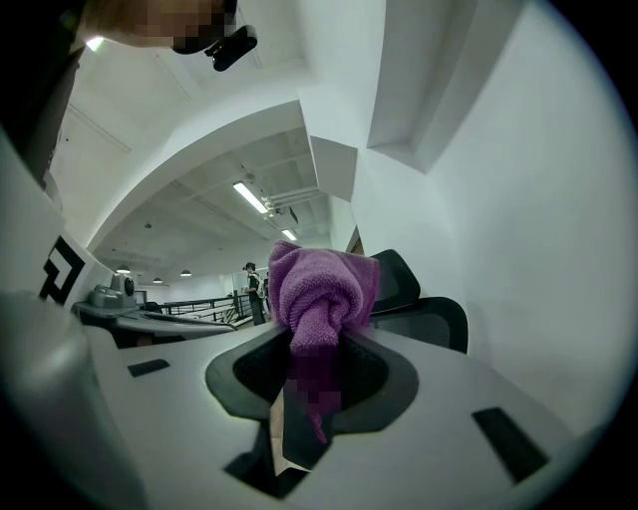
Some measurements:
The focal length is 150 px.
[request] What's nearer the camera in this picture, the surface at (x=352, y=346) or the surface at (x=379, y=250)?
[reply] surface at (x=352, y=346)
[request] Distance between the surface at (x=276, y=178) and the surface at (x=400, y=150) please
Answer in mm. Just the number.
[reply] 2877
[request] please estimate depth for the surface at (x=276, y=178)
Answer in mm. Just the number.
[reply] 2844
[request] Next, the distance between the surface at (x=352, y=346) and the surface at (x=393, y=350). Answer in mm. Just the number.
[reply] 23
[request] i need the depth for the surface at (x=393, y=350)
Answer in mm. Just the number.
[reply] 61
